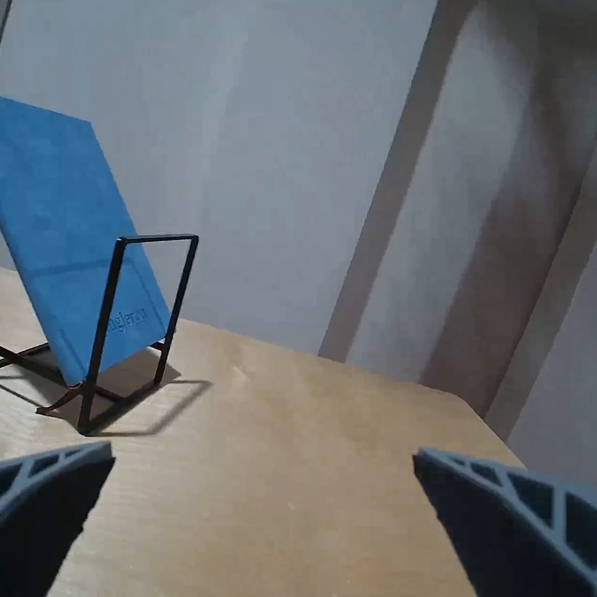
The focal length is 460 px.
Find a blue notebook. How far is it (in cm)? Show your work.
Position in the image: (64, 219)
Edge pixels: (12, 100), (123, 360)
Size in pixels = √((123 − 12)² + (360 − 100)²) = 283 px
Physical size ≈ 21.5 cm
Depth = focal length × physical size / size in pixels = 460 × 21.5 / 283 = 34.9 cm
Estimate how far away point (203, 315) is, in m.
1.459
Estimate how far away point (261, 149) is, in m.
1.327
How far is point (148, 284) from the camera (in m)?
0.413
